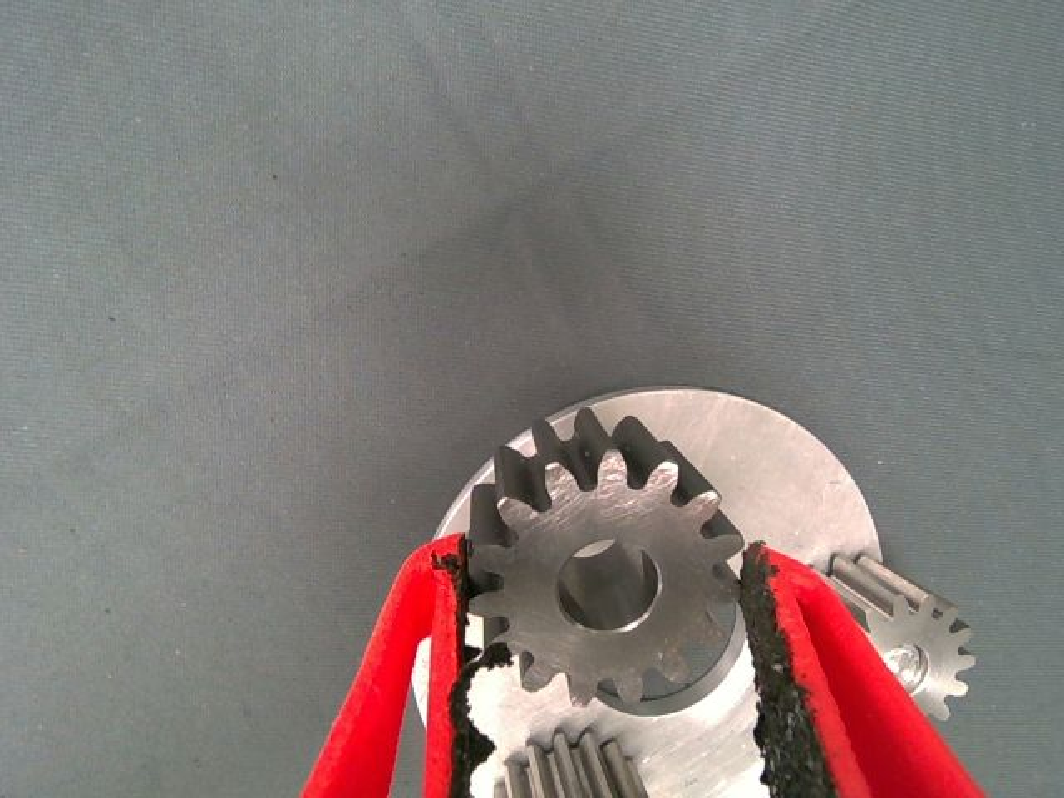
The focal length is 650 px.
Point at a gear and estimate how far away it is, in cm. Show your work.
Position in the image: (644, 564)
Endpoints: (581, 704), (622, 421)
Span in pixels = √((622 - 581)² + (704 - 421)²) = 286 px
Actual span ≈ 4.7 cm
Distance from the camera = focal length × actual span / span in pixels = 650 × 4.7 / 286 = 10.7 cm
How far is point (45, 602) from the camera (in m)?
0.162
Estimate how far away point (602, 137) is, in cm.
16.3
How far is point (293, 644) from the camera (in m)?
0.174
